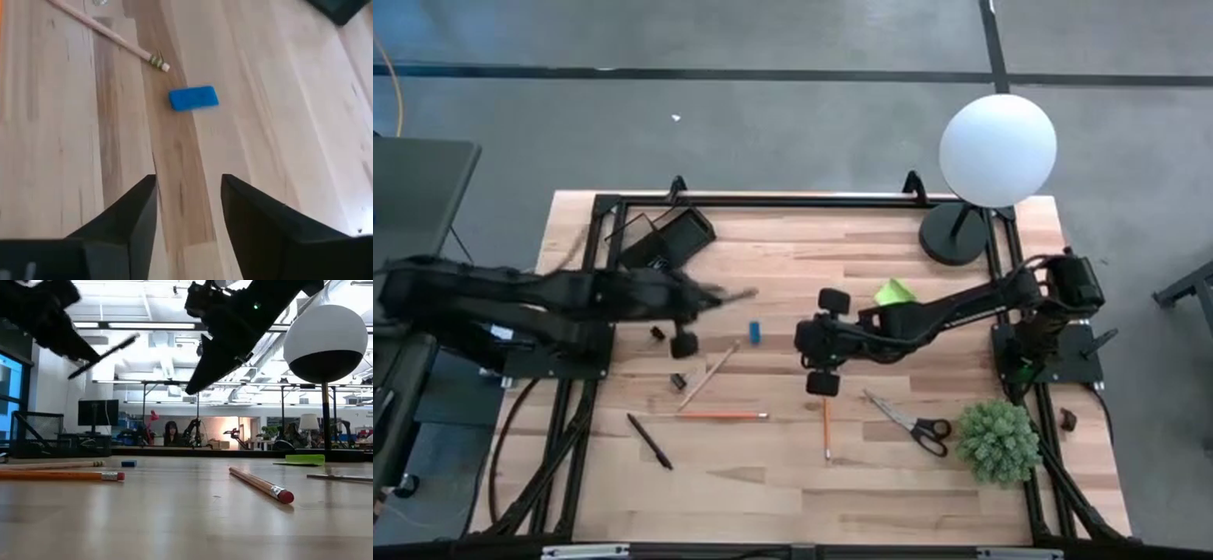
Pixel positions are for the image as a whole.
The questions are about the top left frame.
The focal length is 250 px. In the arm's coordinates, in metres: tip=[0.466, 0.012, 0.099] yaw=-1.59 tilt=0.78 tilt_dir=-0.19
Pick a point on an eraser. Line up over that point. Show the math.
Eraser: at (194, 96)
Where the gripper would land: (161, 213)
Gap right in the image ≈ 0.030 m
Gap up in the image ≈ 0.108 m
Image right, in the arm's axes = (cos(yaw), sin(yaw)) = (cos(-1.59), sin(-1.59)) = (-0.019, -1.000)
Image up, in the arm's axes = (-sin(yaw), cos(yaw)) = (1.000, -0.019)
Move = gap right × image right + gap up × image up = 0.030 × (-0.019, -1.000) + 0.108 × (1.000, -0.019) = (0.107, -0.032) m
New position = tip + move = (0.466, 0.012) + (0.107, -0.032) = (0.573, -0.020) m
Length of the move = √(0.107² + (-0.032)²) = 0.112 m
Lined up to begin with (within 0.02 m)? 0.112 ≥ 0.02, so no
